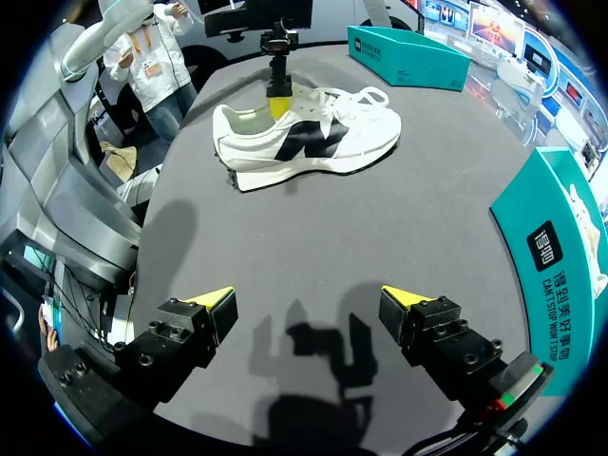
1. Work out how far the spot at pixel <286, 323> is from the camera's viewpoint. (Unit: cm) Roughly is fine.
Roughly 20 cm from the viewpoint.
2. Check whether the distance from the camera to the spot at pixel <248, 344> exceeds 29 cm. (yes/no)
no
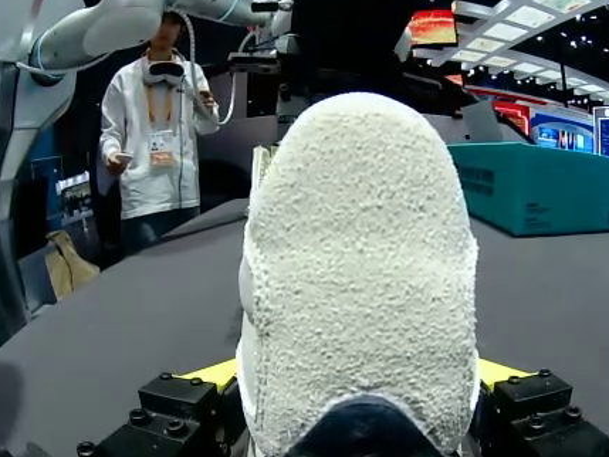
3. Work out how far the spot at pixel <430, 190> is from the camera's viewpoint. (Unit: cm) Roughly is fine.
Roughly 6 cm from the viewpoint.
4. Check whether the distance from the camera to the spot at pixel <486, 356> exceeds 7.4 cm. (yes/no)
yes
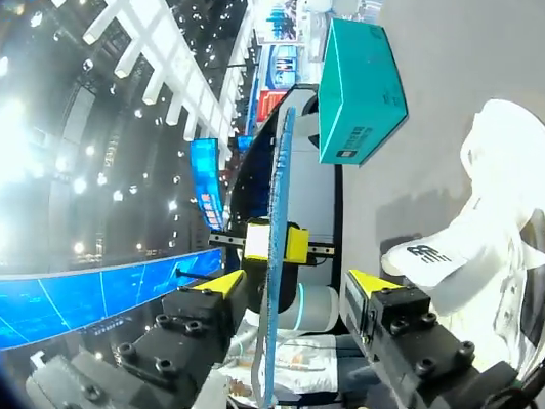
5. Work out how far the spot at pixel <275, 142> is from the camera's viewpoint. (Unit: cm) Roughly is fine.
Roughly 274 cm from the viewpoint.
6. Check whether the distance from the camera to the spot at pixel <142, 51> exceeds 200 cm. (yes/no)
yes
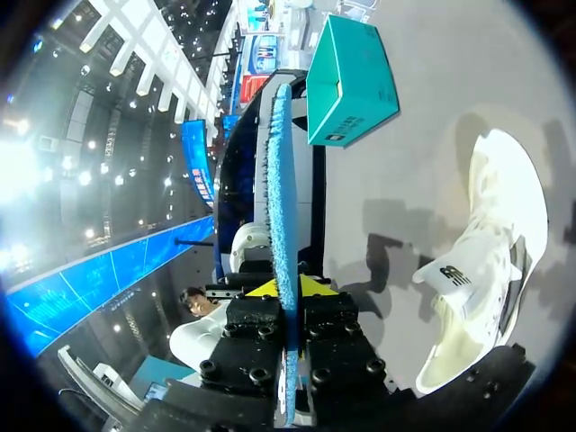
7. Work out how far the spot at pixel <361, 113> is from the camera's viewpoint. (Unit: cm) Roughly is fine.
Roughly 38 cm from the viewpoint.
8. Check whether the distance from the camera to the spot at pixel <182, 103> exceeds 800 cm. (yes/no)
no
